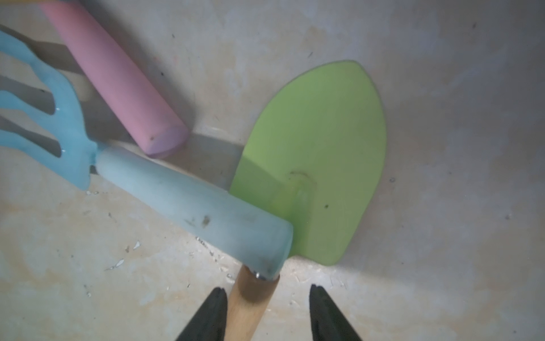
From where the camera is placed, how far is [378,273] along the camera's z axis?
0.113 meters

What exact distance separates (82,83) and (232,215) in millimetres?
127

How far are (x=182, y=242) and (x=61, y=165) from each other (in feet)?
0.273

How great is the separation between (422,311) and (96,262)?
0.738 ft

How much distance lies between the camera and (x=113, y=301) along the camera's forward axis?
0.490 feet

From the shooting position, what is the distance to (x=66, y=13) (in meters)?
0.099

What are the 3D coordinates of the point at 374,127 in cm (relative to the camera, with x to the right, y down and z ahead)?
(5.5, -2.5, 9.8)

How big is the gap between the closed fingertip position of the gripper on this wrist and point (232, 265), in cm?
4.1

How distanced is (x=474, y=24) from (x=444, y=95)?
29 mm

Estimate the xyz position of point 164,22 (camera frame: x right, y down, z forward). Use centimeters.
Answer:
(-5.7, -8.1, 10.5)

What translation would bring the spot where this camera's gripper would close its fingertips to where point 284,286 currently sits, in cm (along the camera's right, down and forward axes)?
(0.9, 1.3, 2.9)

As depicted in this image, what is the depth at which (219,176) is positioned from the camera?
0.383ft

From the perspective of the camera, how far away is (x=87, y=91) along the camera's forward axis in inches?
4.68

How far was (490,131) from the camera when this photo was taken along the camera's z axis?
9.2 centimetres

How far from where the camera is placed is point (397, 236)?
108 millimetres

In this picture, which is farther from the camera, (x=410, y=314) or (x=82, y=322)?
(x=82, y=322)

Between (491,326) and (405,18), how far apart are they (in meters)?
0.163

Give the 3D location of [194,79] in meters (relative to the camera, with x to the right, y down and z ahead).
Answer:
(-0.042, -0.053, 0.108)

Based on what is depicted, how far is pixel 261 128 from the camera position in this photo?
105mm

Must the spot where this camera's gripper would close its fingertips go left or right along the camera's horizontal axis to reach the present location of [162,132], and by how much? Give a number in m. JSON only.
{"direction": "left", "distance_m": 0.054}

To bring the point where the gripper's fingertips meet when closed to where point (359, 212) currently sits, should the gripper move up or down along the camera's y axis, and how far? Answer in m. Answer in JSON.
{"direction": "up", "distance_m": 0.033}

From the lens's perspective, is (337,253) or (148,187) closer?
(148,187)

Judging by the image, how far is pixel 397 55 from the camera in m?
0.092

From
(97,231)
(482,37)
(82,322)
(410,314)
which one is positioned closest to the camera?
(482,37)

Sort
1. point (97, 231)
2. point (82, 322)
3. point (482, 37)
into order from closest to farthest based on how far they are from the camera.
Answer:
point (482, 37)
point (97, 231)
point (82, 322)

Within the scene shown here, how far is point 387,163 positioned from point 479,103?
47mm

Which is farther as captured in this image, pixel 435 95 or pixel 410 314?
pixel 410 314
